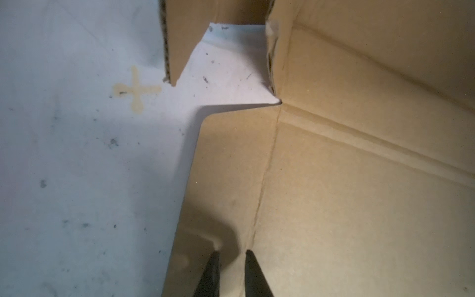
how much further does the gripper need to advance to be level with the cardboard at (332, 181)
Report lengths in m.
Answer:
Still 0.040 meters.
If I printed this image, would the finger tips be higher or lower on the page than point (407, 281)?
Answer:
The finger tips are higher in the image.
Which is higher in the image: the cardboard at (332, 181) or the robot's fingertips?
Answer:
In the image, the cardboard at (332, 181) appears higher than the robot's fingertips.
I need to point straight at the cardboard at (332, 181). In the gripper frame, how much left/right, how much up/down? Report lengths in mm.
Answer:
You'd move 75 millimeters to the right and 22 millimeters up.
